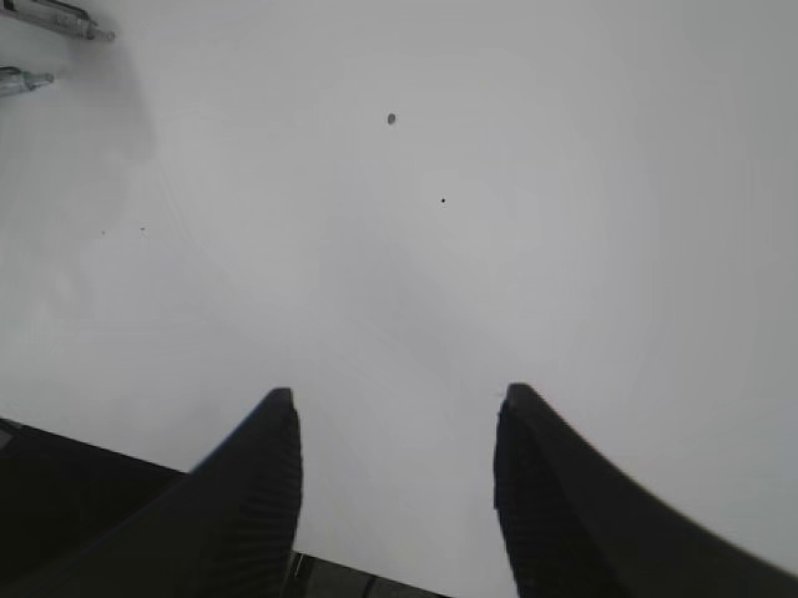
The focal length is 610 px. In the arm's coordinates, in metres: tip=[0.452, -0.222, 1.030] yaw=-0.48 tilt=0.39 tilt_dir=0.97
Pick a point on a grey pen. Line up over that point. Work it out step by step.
Grey pen: at (15, 81)
Where the gripper would land: (367, 299)
Offset right in the image ~ -0.197 m
Offset up in the image ~ 0.125 m
Image right, in the arm's axes = (cos(yaw), sin(yaw)) = (cos(-0.48), sin(-0.48)) = (0.887, -0.462)
Image up, in the arm's axes = (-sin(yaw), cos(yaw)) = (0.462, 0.887)
Move = offset right * image right + offset up * image up = -0.197 * (0.887, -0.462) + 0.125 * (0.462, 0.887) = (-0.117, 0.202) m
New position = tip + move = (0.452, -0.222) + (-0.117, 0.202) = (0.335, -0.020) m
Length of the move = sqrt((-0.117)**2 + 0.202**2) = 0.233 m
Lined up before moving (within 0.02 m)? 0.233 >= 0.02, so no
